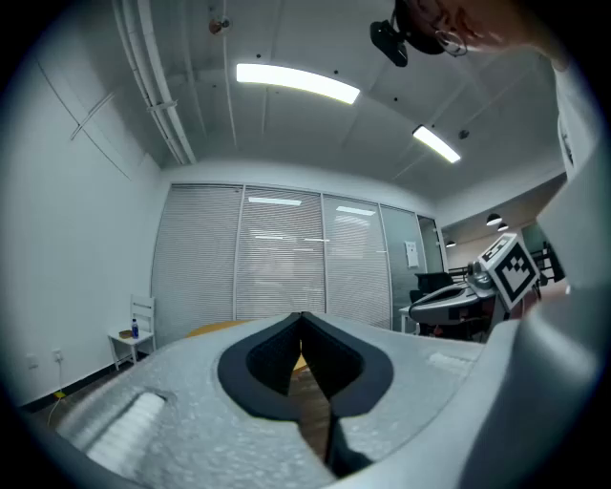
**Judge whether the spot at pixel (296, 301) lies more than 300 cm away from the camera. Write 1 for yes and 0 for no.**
0

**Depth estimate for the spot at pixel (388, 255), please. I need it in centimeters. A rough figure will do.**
218

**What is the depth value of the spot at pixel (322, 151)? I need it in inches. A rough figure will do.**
94

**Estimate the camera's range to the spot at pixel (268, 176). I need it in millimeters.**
2005

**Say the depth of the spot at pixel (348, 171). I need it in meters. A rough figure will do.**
2.43

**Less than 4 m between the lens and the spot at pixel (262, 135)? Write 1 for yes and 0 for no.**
1

